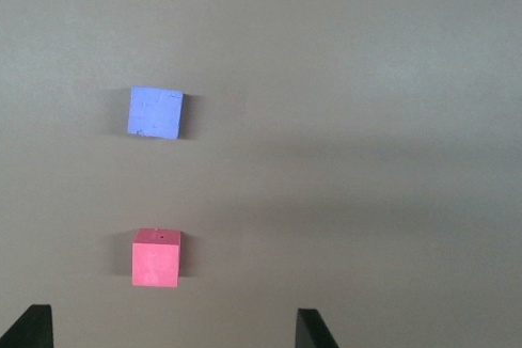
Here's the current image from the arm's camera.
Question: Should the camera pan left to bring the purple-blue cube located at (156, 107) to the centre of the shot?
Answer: Yes

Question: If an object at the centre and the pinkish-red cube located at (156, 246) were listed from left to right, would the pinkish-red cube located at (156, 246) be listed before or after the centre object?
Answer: Before

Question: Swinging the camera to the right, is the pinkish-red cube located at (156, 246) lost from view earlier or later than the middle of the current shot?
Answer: Earlier

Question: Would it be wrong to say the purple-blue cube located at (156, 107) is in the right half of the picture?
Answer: Yes

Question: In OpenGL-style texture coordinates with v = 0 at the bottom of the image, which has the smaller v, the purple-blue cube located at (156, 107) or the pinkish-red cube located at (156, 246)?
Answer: The pinkish-red cube

